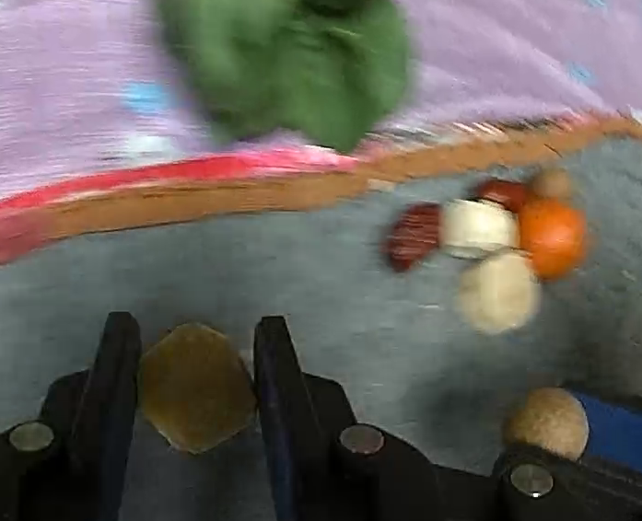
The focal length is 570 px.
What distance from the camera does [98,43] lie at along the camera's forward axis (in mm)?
232

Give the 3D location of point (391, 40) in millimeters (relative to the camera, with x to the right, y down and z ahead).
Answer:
(30, -85, 212)

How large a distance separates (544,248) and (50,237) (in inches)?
7.18

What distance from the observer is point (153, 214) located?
191mm

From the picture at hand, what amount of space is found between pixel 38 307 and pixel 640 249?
27.1cm

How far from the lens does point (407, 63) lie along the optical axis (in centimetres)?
21.4

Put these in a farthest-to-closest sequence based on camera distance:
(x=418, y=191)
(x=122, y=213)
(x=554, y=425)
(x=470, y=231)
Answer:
(x=418, y=191) > (x=470, y=231) > (x=122, y=213) > (x=554, y=425)

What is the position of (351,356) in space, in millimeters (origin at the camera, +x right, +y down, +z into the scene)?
(11, 34, 197)

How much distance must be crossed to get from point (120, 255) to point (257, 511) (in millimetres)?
97

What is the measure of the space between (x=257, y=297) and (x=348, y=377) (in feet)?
0.139

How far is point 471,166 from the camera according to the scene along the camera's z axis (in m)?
0.241

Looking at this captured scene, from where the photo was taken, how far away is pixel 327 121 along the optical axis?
223 mm

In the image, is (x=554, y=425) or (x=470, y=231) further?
(x=470, y=231)

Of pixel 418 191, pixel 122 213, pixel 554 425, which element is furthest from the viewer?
pixel 418 191

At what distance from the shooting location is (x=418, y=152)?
236 mm

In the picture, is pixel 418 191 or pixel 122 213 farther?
pixel 418 191

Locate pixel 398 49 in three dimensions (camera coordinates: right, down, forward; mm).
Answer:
(33, -82, 213)

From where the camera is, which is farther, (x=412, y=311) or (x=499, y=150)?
(x=499, y=150)

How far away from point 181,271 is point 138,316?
2.2 centimetres

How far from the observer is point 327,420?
9.4 centimetres

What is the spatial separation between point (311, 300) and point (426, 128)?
9.7cm

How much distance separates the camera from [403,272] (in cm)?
21.5

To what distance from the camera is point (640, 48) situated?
13.81 inches
